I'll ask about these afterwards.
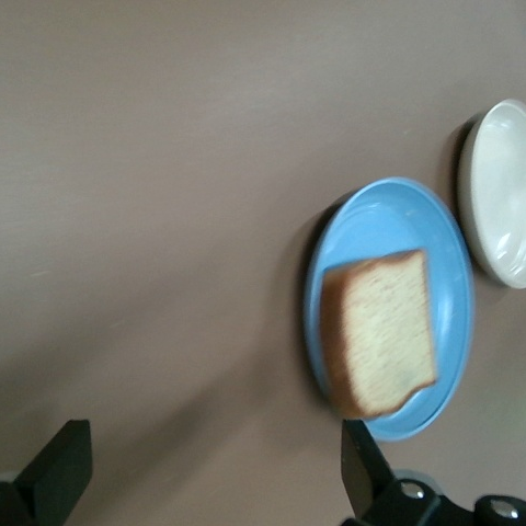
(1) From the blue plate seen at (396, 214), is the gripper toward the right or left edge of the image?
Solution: left
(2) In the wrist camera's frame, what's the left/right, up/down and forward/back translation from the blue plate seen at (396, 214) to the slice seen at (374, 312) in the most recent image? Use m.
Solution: 0.037 left, 0.076 down, 0.062 back
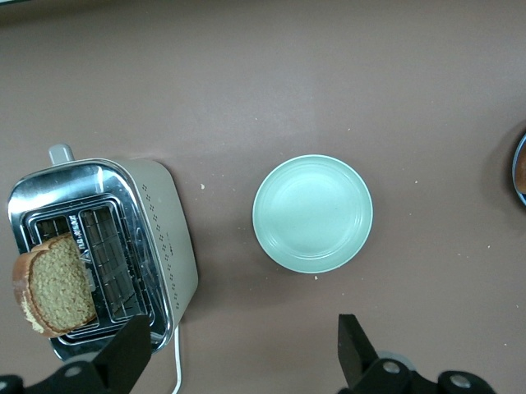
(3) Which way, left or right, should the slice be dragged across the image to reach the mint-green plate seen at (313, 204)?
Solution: right
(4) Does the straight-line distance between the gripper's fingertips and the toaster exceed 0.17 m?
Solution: Yes.
